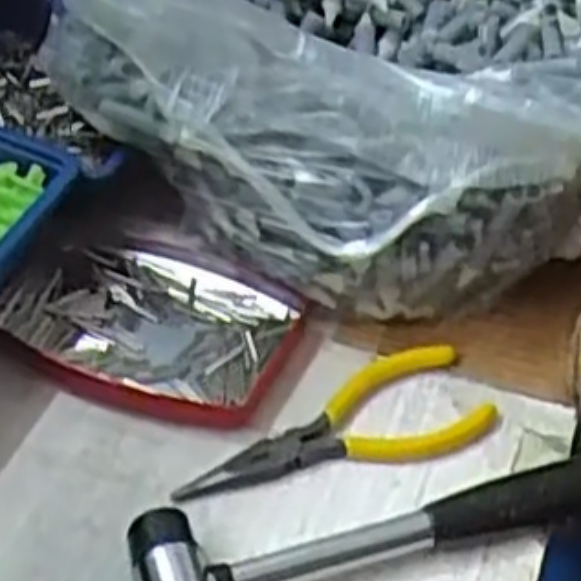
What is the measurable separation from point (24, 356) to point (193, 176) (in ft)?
0.34

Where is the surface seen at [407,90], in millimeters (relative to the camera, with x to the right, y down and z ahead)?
(45, -78, 439)

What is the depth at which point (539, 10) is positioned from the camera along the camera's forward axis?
52.8 cm

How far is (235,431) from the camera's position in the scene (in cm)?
45.7

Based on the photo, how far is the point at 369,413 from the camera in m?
0.47

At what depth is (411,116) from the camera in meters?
0.44

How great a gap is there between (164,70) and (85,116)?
53 mm

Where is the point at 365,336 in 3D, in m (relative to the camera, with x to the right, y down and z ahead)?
(0.033, 0.020, 0.500)

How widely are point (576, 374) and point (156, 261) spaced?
0.19 meters

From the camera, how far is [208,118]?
46.4 centimetres

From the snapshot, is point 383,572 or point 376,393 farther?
point 376,393

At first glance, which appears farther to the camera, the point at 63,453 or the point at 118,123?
the point at 118,123

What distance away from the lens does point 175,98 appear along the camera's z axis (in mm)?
466

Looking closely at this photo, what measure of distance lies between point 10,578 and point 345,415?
0.14 m

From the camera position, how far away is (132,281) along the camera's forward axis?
1.710ft

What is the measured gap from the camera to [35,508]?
0.44m

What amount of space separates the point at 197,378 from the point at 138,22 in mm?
149

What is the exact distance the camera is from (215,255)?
1.689ft

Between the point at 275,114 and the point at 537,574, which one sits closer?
the point at 537,574

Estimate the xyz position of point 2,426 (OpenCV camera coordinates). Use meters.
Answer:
(-0.112, 0.052, 0.462)

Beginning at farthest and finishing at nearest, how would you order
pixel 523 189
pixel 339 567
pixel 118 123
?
pixel 118 123
pixel 523 189
pixel 339 567

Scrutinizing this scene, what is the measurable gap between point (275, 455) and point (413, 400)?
6.7 cm

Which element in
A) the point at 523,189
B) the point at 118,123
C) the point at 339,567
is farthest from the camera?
the point at 118,123
